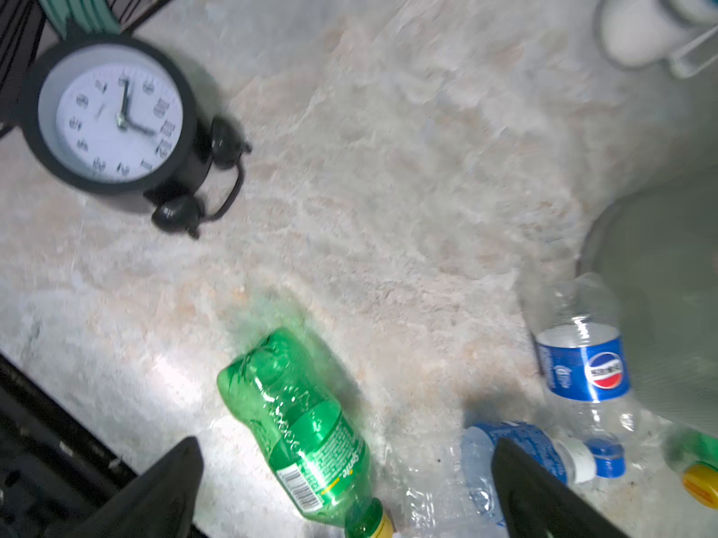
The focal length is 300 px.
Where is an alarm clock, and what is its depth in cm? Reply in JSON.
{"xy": [117, 133], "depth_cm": 20.7}
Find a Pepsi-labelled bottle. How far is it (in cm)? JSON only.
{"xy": [569, 310], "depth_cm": 24.8}
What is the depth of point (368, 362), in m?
0.257
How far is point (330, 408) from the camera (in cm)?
20.1
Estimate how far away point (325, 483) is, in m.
0.186
